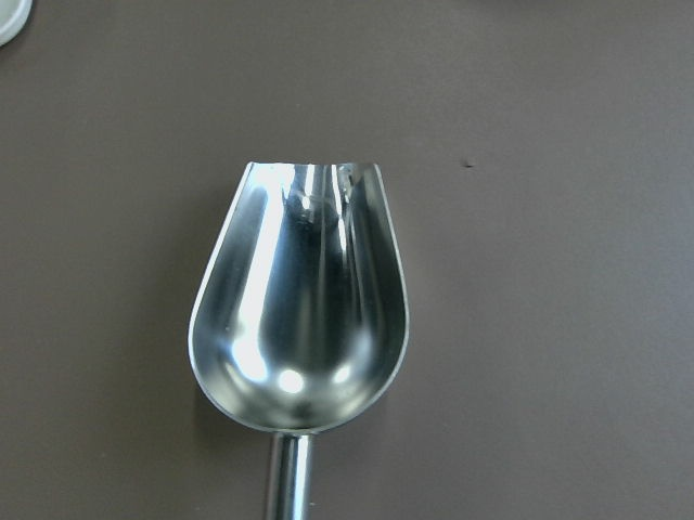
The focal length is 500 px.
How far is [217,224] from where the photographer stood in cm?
27.9

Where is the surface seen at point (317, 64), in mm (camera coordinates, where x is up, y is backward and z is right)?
(118, -304, -19)

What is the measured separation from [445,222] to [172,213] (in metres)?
0.152

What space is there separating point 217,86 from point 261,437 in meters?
0.204

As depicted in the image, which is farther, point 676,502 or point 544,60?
point 544,60

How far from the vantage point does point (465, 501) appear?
0.234 meters

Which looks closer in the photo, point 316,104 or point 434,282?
point 434,282

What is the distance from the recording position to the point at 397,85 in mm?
297

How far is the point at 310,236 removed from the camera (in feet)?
0.832

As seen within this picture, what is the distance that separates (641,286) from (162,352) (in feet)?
0.818

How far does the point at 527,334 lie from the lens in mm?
253

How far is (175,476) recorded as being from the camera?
0.244 m

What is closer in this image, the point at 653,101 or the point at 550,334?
the point at 550,334

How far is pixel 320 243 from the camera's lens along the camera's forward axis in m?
0.253

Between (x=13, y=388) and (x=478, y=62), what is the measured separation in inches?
12.39

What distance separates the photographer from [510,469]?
0.776ft

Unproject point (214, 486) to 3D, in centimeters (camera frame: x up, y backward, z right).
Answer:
(-11.0, -24.2, -6.5)

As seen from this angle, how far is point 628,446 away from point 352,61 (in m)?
0.255

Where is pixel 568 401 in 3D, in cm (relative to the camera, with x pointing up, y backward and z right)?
(-7.0, -24.3, 10.7)

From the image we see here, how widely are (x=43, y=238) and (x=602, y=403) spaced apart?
0.308 metres

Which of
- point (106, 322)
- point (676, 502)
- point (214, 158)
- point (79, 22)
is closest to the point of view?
point (676, 502)

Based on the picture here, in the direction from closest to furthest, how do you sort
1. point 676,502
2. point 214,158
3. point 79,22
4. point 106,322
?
1. point 676,502
2. point 106,322
3. point 214,158
4. point 79,22

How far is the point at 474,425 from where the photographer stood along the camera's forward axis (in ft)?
0.796
